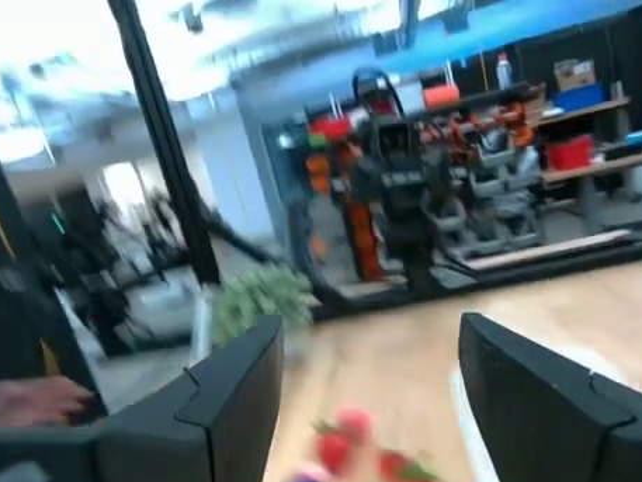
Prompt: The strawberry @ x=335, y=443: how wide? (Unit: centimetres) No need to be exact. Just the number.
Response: 3

